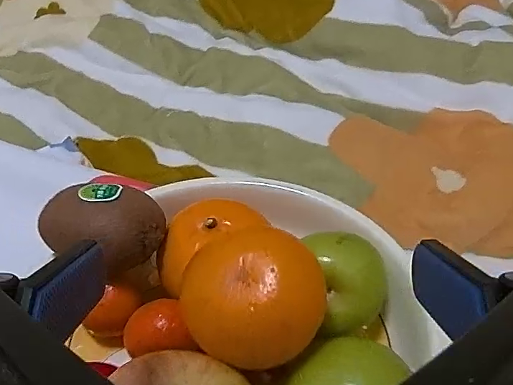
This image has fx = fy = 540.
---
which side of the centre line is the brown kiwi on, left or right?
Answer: Left
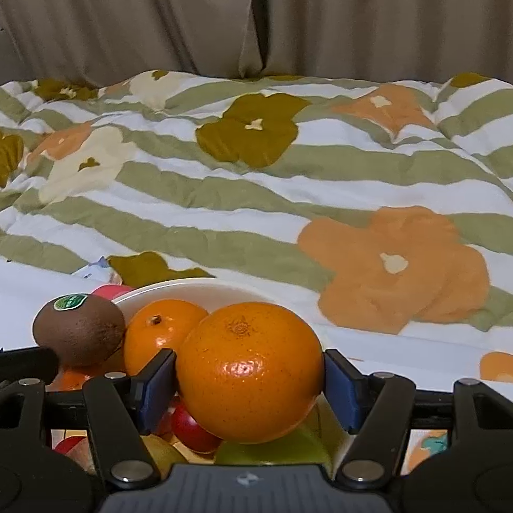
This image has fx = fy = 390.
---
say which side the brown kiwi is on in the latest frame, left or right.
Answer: Left
